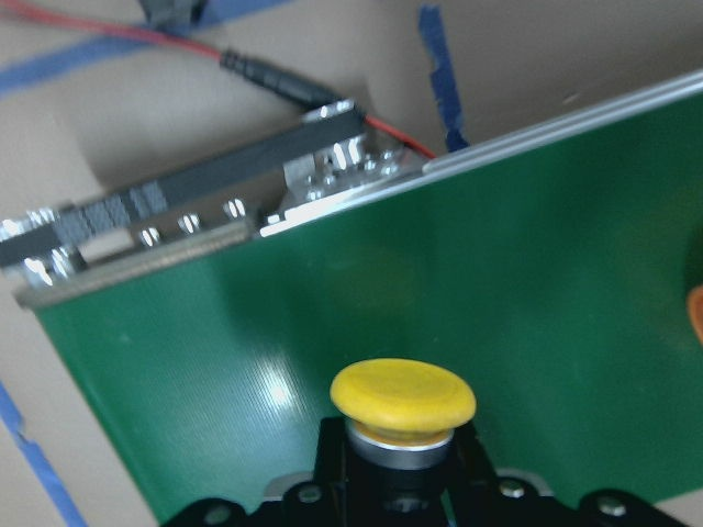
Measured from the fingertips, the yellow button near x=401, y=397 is 3.2 cm away.
